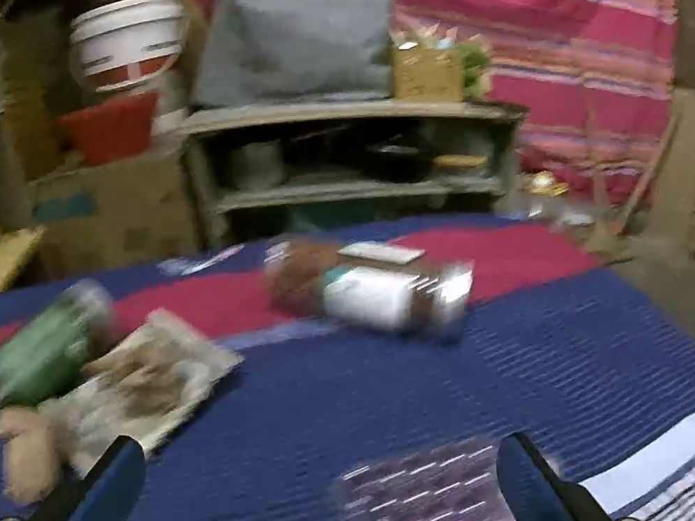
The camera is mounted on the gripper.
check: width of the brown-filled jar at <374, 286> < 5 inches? yes
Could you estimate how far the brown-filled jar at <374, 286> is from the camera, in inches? Somewhere near 11.6 inches.
